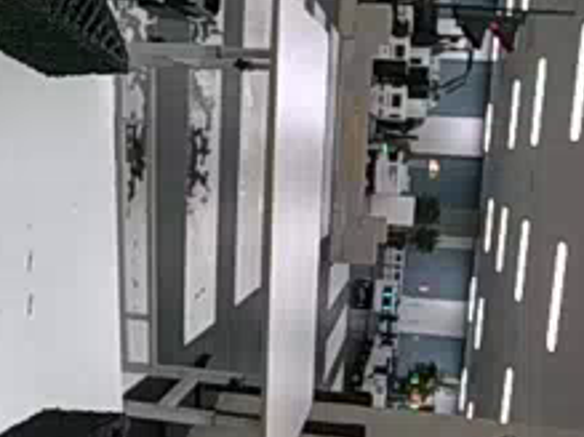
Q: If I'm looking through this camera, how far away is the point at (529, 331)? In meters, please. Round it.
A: 7.5 m
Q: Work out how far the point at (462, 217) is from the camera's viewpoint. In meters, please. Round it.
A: 11.7 m
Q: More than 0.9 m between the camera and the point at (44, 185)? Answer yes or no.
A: no
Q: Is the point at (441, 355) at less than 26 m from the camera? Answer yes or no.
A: yes
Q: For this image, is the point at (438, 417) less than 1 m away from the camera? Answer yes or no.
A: no
